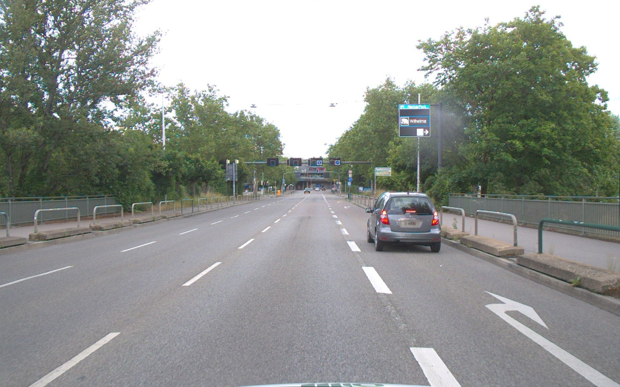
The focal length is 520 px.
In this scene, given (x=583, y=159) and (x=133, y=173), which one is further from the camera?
(x=583, y=159)

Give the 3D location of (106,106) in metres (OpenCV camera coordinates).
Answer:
(-11.85, -4.53, 29.57)

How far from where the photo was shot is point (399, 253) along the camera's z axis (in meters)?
13.4

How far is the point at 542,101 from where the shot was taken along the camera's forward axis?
106 ft

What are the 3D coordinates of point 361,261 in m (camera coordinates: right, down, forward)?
(1.05, 1.54, 11.89)

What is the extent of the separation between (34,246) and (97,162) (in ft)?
48.8

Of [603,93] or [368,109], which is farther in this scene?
[368,109]

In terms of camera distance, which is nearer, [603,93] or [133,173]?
[133,173]

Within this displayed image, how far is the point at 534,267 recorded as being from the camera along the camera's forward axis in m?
10.1

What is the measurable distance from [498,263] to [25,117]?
83.0 feet

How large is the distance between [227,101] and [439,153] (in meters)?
36.7

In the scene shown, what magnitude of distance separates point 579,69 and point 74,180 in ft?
113

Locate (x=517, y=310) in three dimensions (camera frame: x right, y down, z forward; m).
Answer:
(2.76, 1.56, 7.12)

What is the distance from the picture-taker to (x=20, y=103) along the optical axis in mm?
30671

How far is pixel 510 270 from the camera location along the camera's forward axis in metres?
10.9

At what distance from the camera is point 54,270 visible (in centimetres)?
1068

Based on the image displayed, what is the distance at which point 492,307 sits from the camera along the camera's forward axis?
727cm

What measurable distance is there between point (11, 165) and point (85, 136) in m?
8.22

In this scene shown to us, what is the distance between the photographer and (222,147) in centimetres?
6808

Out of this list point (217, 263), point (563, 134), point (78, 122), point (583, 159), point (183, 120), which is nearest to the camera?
point (217, 263)

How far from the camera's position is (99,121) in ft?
107

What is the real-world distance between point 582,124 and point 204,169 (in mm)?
32116

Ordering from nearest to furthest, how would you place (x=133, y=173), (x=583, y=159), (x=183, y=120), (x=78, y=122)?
(x=78, y=122) < (x=133, y=173) < (x=583, y=159) < (x=183, y=120)
